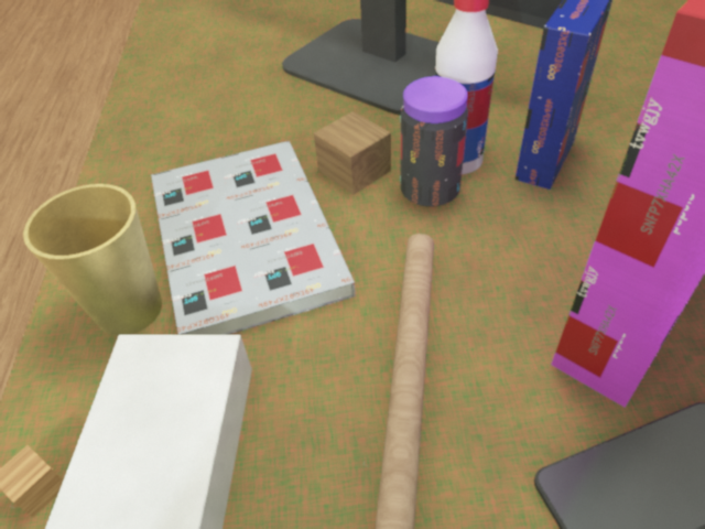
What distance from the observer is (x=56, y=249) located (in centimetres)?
47.4

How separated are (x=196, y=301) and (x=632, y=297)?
0.341 meters

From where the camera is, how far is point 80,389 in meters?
0.474

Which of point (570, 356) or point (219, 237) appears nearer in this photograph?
point (570, 356)

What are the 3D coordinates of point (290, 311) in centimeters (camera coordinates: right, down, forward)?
(-5.5, 4.1, 51.1)

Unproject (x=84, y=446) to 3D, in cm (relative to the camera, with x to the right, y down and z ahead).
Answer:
(-17.8, 12.1, 38.7)

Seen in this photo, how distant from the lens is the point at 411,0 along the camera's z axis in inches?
36.41

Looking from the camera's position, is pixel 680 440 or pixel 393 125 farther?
pixel 393 125

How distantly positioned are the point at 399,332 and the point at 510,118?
354 millimetres

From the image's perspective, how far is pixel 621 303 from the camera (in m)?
0.377

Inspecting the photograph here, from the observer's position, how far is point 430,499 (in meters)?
0.399

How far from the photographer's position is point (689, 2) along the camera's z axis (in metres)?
0.260

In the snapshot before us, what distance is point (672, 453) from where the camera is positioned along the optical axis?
0.403m

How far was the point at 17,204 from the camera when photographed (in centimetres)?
179.7

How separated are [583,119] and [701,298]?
0.272 m

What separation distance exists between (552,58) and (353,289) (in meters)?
0.267
